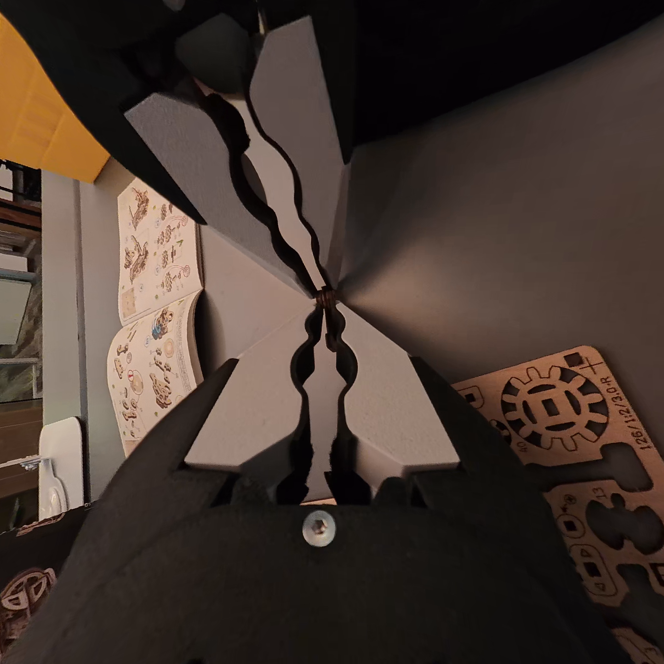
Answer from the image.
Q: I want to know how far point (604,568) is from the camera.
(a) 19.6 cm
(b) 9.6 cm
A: b
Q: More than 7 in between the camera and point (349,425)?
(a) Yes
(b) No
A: b
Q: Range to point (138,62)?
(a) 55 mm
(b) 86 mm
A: b
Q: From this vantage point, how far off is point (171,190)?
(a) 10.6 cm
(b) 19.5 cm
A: a
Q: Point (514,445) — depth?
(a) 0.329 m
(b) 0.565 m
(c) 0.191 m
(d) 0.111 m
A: d
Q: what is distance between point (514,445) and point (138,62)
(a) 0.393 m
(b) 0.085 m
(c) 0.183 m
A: c
